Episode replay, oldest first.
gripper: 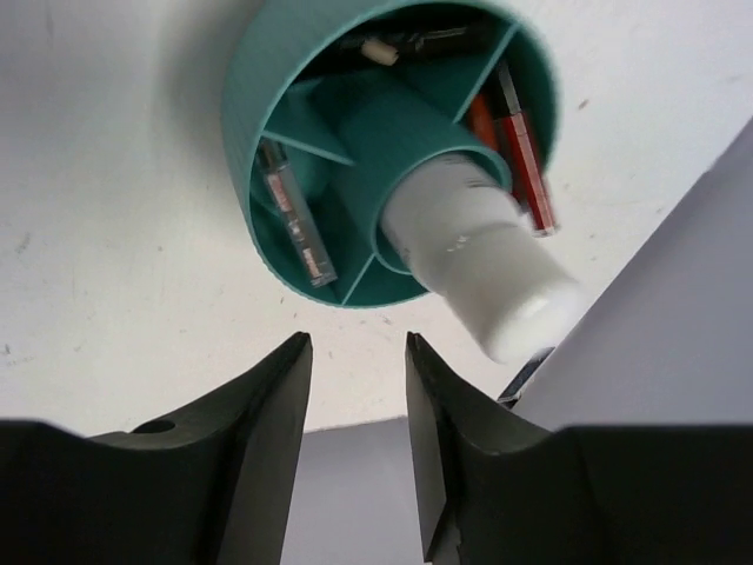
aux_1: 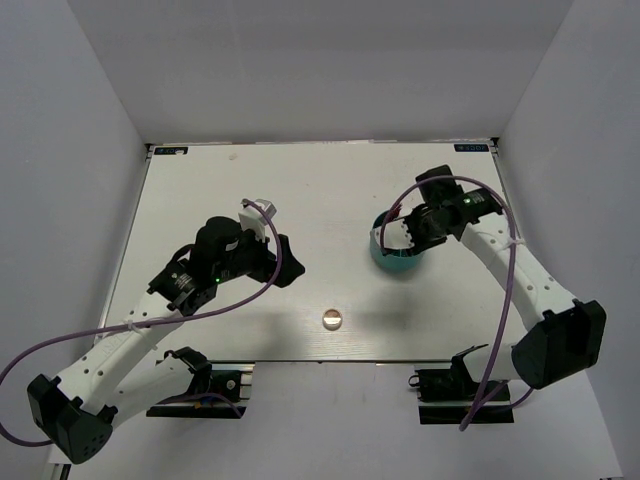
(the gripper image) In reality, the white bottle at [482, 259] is 0.036 m wide.
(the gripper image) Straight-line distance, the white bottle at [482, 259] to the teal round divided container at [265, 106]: 0.090 m.
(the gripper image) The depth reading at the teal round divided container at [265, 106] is 0.156 m.
